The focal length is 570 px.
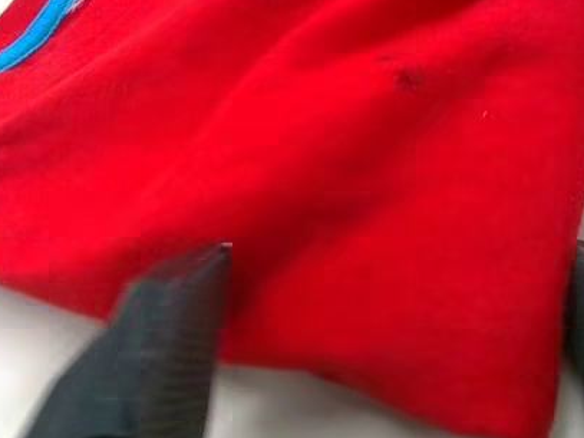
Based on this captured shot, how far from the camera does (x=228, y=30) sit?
131 millimetres

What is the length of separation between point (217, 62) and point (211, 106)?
0.037 feet

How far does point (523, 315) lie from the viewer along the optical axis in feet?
0.264

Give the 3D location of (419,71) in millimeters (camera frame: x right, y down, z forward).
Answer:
(23, -27, 102)

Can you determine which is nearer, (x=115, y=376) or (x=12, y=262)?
(x=115, y=376)

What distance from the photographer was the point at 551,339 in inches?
3.13

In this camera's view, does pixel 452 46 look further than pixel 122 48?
No

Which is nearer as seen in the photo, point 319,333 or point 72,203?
point 319,333

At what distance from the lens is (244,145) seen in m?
0.108

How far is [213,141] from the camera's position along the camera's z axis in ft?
0.374

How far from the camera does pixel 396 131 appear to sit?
0.101 meters

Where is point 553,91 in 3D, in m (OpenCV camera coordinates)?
(0.044, -0.022, 0.093)

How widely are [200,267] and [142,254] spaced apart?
0.030 meters

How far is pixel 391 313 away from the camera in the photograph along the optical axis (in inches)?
3.47

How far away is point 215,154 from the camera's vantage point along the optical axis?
111 mm

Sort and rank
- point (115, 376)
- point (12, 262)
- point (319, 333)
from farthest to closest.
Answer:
point (12, 262) → point (319, 333) → point (115, 376)

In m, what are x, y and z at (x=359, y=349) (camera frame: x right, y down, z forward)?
(0.011, 0.020, 0.088)

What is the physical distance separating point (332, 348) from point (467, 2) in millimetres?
74

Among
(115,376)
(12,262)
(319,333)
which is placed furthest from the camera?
(12,262)

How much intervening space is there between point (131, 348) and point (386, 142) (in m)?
0.057

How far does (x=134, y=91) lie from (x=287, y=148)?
5.2cm

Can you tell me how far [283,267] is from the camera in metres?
0.100
